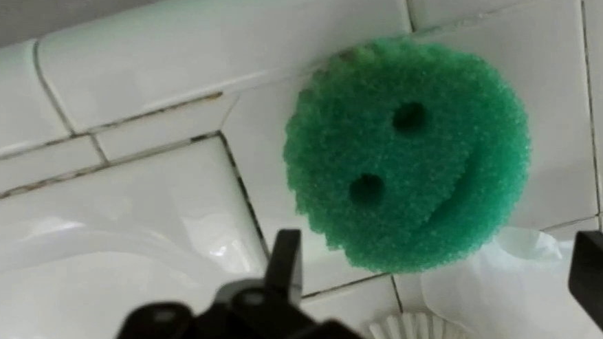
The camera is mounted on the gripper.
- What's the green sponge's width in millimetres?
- roughly 96 millimetres
